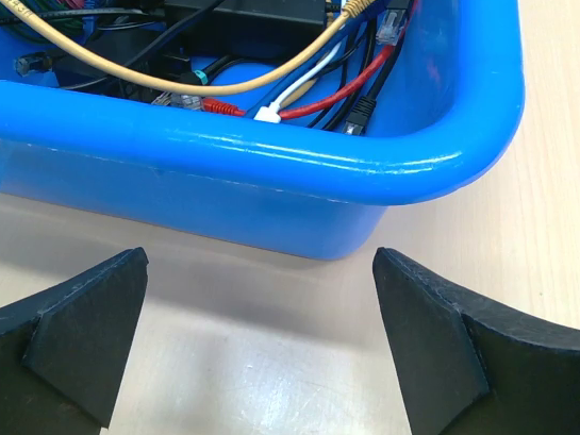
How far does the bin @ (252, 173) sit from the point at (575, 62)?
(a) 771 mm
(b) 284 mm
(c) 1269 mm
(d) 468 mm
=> b
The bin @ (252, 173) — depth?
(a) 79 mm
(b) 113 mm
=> b
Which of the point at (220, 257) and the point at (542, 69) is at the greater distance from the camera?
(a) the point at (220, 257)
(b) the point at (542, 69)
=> b
